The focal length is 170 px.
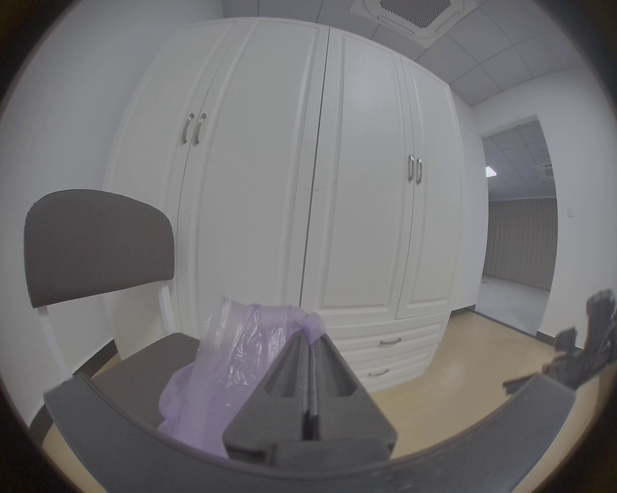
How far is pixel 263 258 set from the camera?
0.479 metres

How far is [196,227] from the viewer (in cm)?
43.1

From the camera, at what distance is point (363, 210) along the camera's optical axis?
0.523 metres

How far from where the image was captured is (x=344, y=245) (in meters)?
0.522

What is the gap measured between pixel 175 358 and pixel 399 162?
35.62 inches

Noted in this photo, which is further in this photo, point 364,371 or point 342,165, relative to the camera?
point 364,371

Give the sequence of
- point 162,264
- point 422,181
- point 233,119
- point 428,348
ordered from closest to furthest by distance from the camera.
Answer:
point 162,264 < point 233,119 < point 422,181 < point 428,348

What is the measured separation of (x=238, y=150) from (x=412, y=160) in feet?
2.049

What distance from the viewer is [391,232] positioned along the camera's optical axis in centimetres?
55.2

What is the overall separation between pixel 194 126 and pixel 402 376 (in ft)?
4.562

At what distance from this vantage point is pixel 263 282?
0.486 meters

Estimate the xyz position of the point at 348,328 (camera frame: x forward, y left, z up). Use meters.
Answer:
(0.553, -0.143, -0.291)

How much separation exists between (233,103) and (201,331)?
2.482 ft

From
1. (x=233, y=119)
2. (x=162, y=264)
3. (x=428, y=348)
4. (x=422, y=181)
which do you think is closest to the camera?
(x=162, y=264)

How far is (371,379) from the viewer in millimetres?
620

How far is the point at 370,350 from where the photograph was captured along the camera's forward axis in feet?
1.925

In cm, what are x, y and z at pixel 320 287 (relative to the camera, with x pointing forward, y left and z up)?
(52.2, -4.0, -12.8)

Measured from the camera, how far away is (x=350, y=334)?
0.558 m

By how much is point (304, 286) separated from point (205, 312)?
13.17 inches

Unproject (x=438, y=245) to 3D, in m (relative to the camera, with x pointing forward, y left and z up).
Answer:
(0.608, -0.564, 0.007)

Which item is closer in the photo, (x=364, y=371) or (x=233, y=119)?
(x=233, y=119)

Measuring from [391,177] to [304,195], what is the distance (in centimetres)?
32.5

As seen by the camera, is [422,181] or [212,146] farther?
[422,181]
